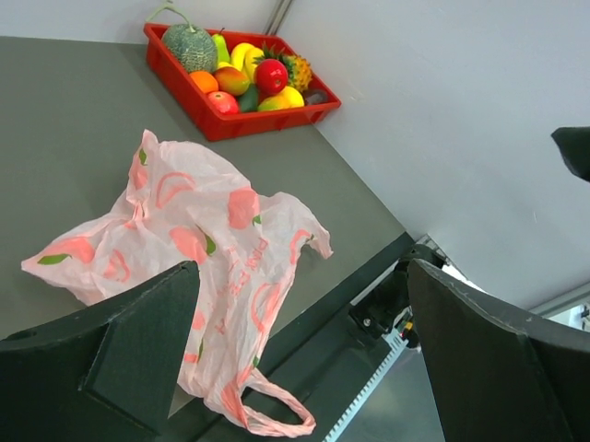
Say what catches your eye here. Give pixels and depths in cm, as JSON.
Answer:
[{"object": "pink plastic bag", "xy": [203, 250], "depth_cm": 45.4}, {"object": "red tray", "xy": [240, 124], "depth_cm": 74.8}]

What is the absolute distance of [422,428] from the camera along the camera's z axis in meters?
0.58

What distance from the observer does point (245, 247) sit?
0.46m

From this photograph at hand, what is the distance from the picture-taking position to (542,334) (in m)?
0.08

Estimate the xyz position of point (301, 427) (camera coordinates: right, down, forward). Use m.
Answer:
(0.006, 0.264, 0.456)

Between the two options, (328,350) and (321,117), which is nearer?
(328,350)

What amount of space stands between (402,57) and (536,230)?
50.3 centimetres

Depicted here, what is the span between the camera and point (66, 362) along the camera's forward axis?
67 millimetres

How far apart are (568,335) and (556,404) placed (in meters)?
0.03

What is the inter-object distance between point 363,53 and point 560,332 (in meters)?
0.95

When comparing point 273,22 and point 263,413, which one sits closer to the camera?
point 263,413

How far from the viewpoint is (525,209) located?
78.2 centimetres

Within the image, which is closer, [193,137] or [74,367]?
[74,367]

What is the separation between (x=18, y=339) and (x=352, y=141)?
3.235ft

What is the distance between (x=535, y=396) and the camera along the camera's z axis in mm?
65

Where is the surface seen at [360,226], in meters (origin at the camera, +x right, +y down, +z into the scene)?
(0.148, 0.009, 0.839)

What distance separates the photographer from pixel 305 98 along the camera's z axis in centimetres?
95.5

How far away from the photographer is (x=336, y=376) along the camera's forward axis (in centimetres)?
55.9
